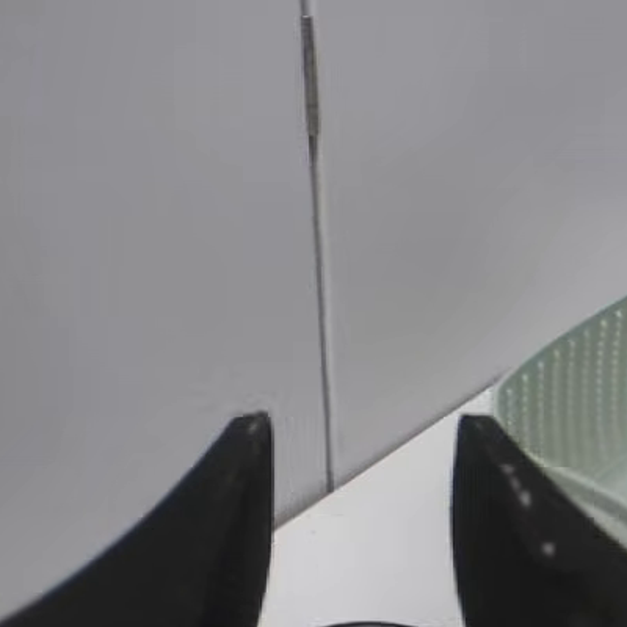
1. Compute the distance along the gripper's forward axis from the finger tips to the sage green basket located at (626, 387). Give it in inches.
9.1
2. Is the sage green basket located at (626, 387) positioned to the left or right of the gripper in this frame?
right
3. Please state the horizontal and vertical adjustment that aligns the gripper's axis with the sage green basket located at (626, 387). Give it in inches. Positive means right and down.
[5.3, 4.6]
